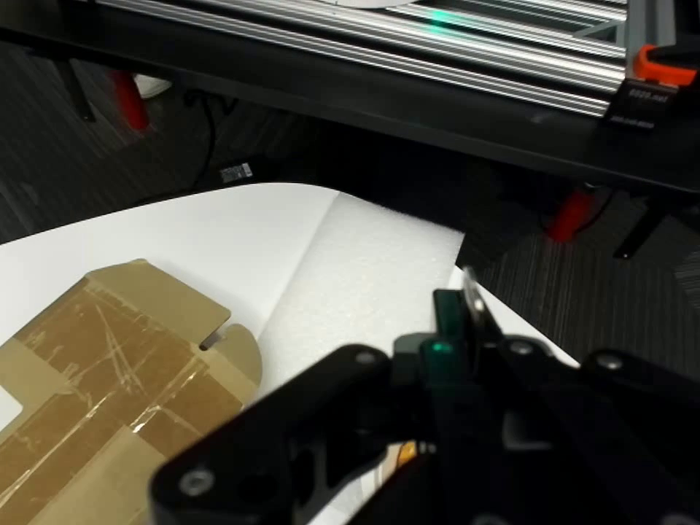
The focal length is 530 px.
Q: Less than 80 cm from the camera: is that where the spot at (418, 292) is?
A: Yes
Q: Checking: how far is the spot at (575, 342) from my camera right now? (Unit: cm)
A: 127 cm
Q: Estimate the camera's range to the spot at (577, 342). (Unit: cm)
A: 127 cm
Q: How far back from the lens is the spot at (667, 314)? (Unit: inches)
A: 52 in
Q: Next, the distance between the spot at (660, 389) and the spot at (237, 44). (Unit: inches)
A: 17 in
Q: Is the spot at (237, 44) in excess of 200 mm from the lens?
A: Yes
